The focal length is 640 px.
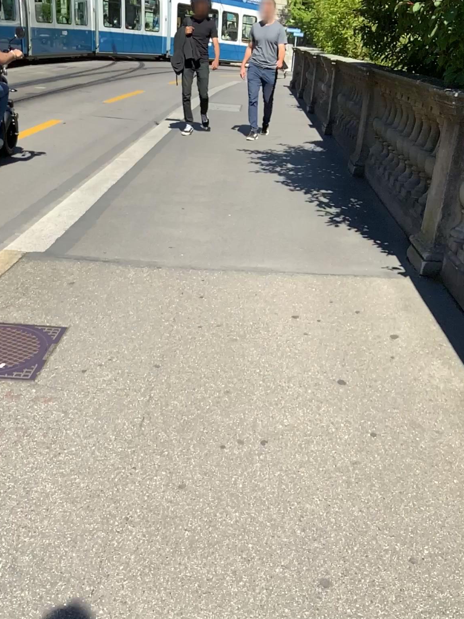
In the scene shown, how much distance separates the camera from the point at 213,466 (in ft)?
6.90

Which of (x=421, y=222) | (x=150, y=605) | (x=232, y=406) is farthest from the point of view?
(x=421, y=222)

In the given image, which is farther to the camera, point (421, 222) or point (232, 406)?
point (421, 222)

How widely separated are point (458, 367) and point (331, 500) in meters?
1.19

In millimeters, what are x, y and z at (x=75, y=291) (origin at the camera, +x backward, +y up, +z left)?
(-3433, 93, 829)

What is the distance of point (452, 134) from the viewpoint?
3.83 meters

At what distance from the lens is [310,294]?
3.57m

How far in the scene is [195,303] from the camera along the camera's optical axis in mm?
3376

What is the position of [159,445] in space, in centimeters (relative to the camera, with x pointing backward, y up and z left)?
(-220, -47, 25)

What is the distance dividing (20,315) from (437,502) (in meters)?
2.11

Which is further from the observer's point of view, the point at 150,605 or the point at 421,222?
the point at 421,222

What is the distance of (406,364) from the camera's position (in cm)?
286

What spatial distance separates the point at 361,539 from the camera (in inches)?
71.5

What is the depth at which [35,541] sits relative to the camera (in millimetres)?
1758

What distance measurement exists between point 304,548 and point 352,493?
1.00 ft

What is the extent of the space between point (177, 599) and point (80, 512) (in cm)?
44

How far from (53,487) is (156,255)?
222 centimetres

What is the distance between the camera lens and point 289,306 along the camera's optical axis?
11.2 feet

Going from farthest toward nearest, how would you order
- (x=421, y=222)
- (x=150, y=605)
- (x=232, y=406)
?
1. (x=421, y=222)
2. (x=232, y=406)
3. (x=150, y=605)

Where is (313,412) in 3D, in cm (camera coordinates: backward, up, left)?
(-245, -39, -31)

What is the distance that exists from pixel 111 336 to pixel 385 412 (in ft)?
4.20

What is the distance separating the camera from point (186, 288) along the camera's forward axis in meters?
3.56
